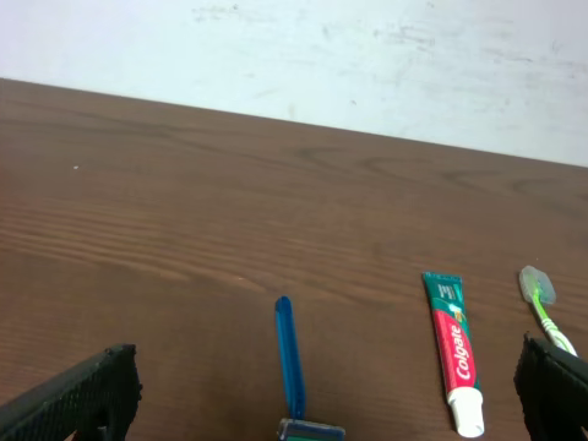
**Question:** how far is the toothpaste tube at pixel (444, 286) in front of gripper along the direction its pointing
I need it in m. Leave out the unit.
**Answer:** 0.209

